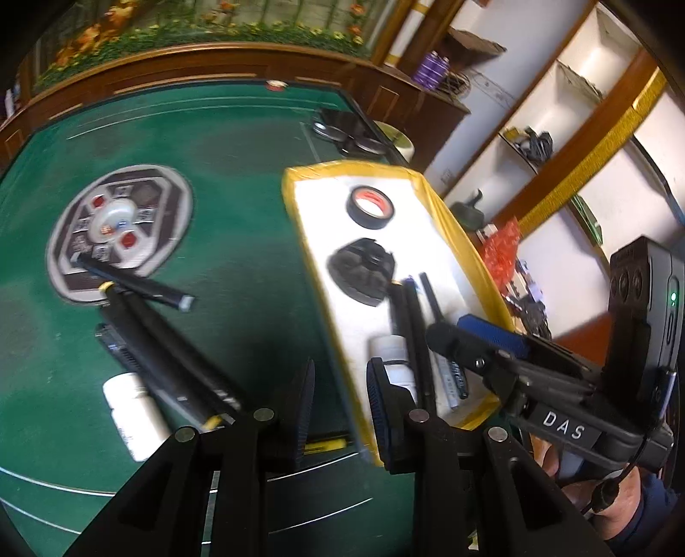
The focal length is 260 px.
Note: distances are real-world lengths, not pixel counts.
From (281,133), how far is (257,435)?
1.333 feet

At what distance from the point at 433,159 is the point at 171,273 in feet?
5.687

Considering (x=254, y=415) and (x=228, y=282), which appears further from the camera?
(x=228, y=282)

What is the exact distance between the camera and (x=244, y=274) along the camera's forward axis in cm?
22.5

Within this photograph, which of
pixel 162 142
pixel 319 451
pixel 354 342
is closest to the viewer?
pixel 319 451

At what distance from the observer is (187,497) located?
0.043 metres

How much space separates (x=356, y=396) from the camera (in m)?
0.173

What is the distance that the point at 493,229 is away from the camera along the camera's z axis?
1.048 m

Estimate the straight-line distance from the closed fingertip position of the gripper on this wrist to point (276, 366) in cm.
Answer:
8.7

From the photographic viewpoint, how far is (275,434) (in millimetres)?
73

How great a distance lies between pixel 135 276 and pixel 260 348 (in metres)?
0.127

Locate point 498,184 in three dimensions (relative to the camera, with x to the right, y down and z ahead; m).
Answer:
(0.830, -0.572, 1.089)

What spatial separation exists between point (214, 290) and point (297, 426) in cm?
16.9

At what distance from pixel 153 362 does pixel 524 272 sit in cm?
130.9

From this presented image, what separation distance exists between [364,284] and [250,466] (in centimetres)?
19.8

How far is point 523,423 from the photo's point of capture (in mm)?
78

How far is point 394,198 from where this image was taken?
12.64 inches

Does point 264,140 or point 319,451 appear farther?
point 264,140

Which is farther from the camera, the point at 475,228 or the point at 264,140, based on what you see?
the point at 475,228

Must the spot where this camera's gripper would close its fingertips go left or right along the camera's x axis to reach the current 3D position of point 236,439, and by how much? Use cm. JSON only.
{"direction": "left", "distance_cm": 3.0}

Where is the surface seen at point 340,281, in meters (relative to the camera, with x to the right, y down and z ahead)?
(0.002, -0.013, 0.239)

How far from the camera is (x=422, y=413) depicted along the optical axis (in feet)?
0.255

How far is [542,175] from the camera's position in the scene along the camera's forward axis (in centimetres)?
77.2

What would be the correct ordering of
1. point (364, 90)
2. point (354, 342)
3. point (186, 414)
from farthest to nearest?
point (364, 90) > point (354, 342) > point (186, 414)

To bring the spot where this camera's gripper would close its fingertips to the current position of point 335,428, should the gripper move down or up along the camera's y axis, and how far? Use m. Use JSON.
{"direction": "down", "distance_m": 0.071}

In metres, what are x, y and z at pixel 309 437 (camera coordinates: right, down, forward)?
(-0.023, 0.110, 0.181)

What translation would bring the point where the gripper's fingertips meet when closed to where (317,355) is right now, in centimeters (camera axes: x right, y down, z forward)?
(-1.7, 1.5, 8.5)
